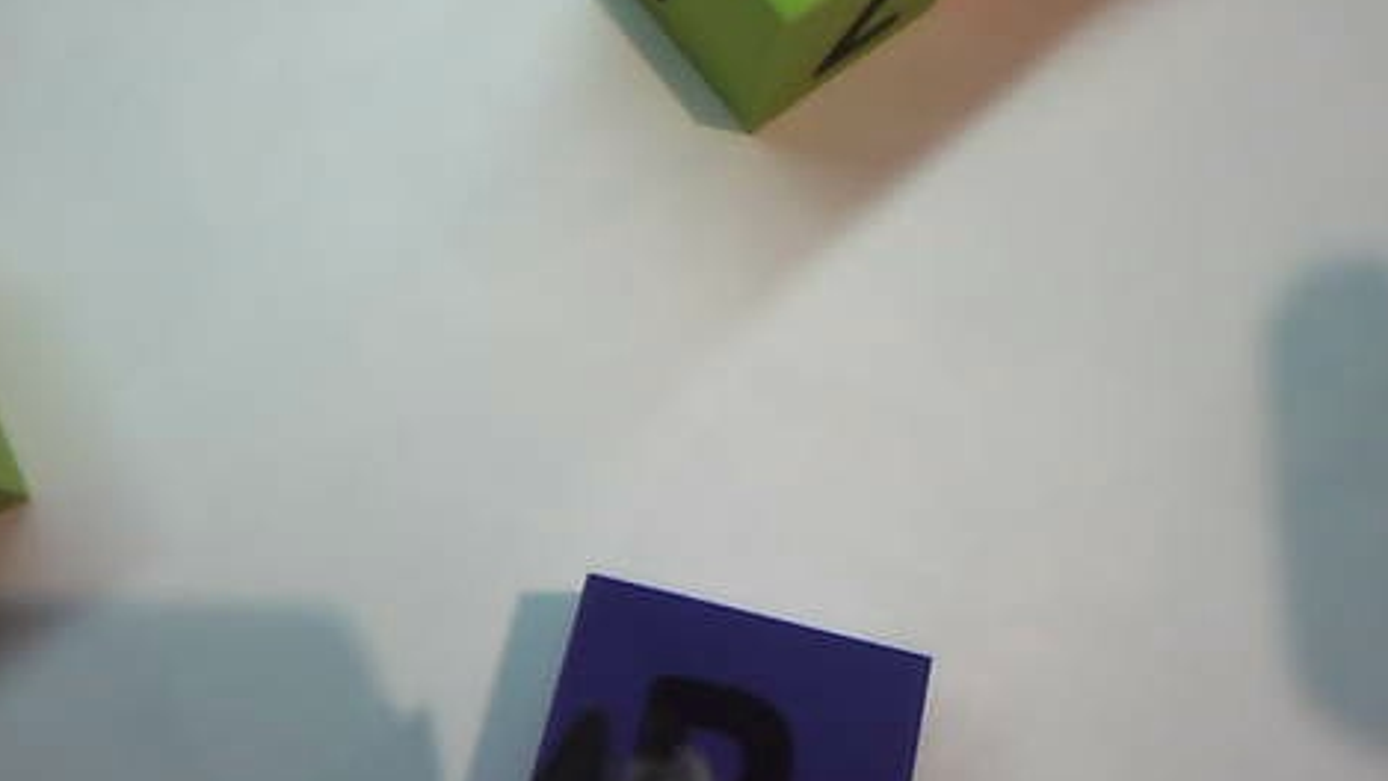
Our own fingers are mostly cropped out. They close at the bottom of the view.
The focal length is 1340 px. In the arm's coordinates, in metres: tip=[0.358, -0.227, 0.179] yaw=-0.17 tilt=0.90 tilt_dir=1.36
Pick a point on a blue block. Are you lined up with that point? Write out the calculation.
Blue block: pixel (824, 711)
Spot straight below the gripper: (639, 774)
Gap right in the image ~ 0.026 m
Gap up in the image ~ 0.009 m
Image right, in the arm's axes = (cos(yaw), sin(yaw)) = (cos(-0.17), sin(-0.17)) = (0.986, -0.169)
Image up, in the arm's axes = (-sin(yaw), cos(yaw)) = (0.169, 0.986)
Move = gap right * image right + gap up * image up = 0.026 * (0.986, -0.169) + 0.009 * (0.169, 0.986) = (0.027, 0.004) m
New position = tip + move = (0.358, -0.227) + (0.027, 0.004) = (0.385, -0.223) m
Distance to move = sqrt(0.027**2 + 0.004**2) = 0.027 m
Lined up (within 0.02 m)? 0.027 >= 0.02, so no
